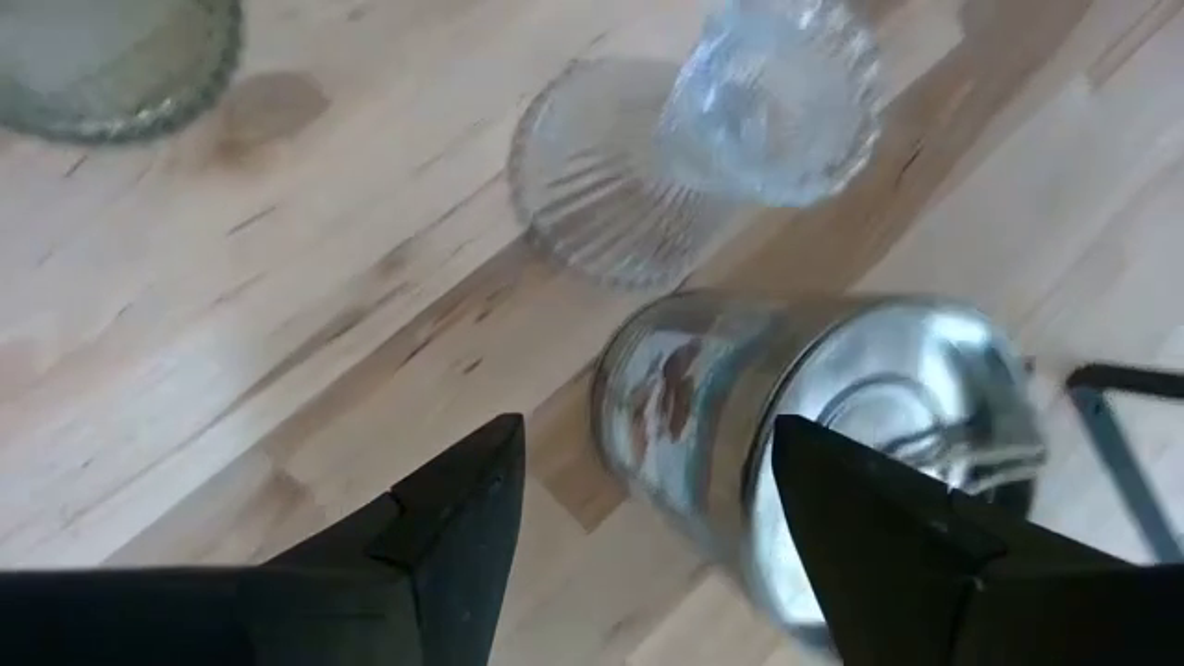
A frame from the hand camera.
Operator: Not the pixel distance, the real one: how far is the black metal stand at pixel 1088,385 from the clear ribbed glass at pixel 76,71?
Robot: 37.5 cm
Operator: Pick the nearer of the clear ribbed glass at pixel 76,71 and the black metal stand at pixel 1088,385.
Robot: the clear ribbed glass
